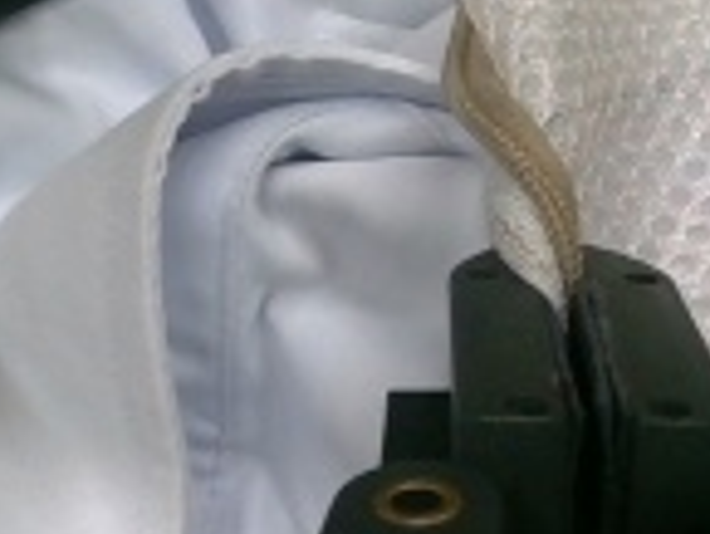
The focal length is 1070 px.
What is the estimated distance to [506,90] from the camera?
144mm

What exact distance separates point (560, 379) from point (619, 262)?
0.113 feet

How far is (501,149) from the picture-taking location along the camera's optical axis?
13.2 centimetres

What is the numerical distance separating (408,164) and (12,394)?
0.064 meters

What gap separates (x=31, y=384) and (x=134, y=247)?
23 millimetres

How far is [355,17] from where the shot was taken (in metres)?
0.168

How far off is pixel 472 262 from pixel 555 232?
0.034ft

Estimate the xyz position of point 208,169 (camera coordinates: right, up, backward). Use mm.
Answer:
(-18, 12, -136)

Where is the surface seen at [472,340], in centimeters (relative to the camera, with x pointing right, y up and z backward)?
(1.1, -0.7, -9.4)

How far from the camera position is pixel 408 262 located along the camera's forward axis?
14.8 centimetres

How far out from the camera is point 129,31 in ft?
0.480

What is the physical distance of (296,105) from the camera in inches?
5.91

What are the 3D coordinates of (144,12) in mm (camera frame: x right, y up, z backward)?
(-28, 34, -149)

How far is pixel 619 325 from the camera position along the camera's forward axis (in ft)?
0.310

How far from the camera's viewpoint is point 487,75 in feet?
0.476

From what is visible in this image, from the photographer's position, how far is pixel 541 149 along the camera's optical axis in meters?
0.132

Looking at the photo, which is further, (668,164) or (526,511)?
(668,164)

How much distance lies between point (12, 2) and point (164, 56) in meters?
0.031
